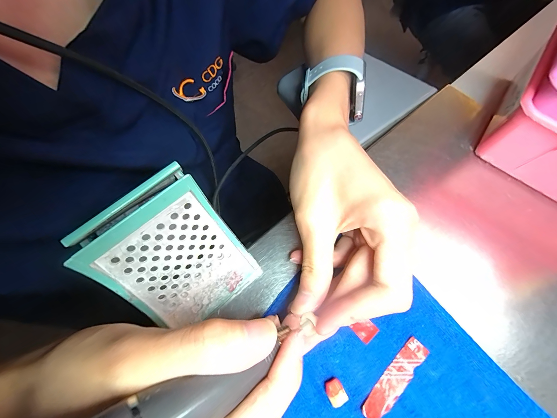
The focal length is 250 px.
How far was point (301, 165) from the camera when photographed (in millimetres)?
170

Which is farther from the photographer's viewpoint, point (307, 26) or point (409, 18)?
point (409, 18)

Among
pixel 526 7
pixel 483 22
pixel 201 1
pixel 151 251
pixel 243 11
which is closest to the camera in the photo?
pixel 151 251

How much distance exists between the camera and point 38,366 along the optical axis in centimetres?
11.5

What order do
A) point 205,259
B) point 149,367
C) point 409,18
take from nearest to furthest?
point 149,367 → point 205,259 → point 409,18

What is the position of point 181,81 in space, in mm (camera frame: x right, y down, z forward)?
(-93, -123, 244)

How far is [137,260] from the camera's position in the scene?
150 mm

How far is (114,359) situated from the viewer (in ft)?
0.335

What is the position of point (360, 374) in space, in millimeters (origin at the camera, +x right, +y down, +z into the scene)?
(54, 110, 168)

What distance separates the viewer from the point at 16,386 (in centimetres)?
11.5

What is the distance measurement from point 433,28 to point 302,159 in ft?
3.530

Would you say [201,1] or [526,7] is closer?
[201,1]

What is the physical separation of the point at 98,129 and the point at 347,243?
0.210 meters

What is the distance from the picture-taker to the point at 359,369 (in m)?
0.169

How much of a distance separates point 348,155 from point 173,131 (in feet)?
0.613

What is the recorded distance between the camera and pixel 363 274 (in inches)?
5.92

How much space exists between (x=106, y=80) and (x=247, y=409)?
0.719ft

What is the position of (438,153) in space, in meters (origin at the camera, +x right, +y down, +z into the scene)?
(0.153, -0.053, 0.242)

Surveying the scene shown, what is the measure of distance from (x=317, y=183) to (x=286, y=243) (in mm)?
66

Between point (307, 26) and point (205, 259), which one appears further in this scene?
point (307, 26)

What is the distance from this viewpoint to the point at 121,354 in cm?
10.3

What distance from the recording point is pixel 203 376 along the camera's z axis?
10.1 centimetres

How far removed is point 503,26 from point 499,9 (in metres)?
0.050
